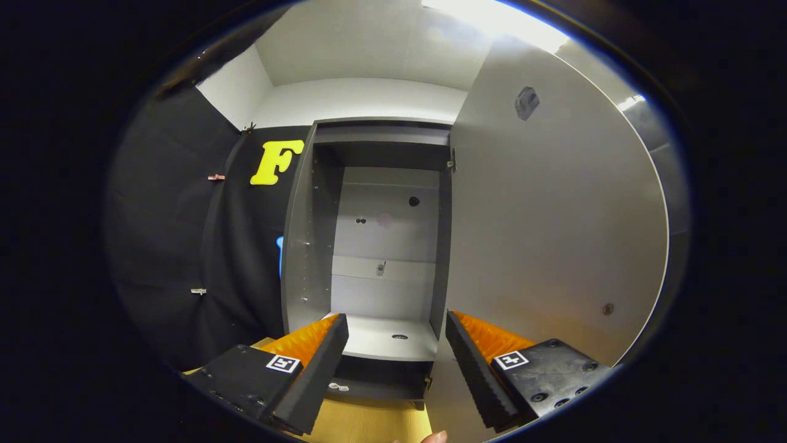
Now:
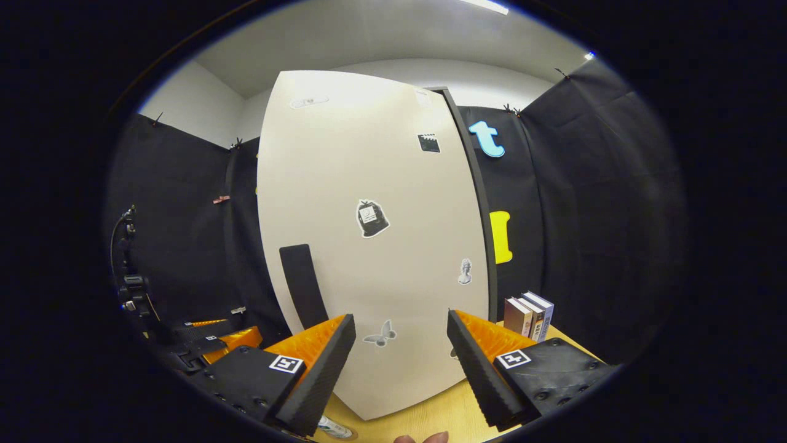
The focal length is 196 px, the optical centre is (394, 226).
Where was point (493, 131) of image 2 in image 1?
hidden
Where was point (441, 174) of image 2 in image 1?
moved
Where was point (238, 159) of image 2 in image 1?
[245, 143]
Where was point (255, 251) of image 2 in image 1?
[232, 236]
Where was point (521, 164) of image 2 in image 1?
hidden
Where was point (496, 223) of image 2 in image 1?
hidden
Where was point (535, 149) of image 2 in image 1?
hidden
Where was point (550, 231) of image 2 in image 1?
hidden
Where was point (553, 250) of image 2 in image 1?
hidden
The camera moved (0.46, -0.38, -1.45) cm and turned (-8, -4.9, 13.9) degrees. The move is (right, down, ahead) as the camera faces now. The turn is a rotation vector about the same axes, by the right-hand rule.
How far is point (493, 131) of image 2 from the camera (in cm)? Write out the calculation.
Same point in image 1: hidden, so can't triangulate
Estimated depth ≈ 85.6 cm
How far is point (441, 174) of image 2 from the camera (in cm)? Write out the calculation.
Same point in image 1: it moved, so can't triangulate
Estimated depth ≈ 31.4 cm
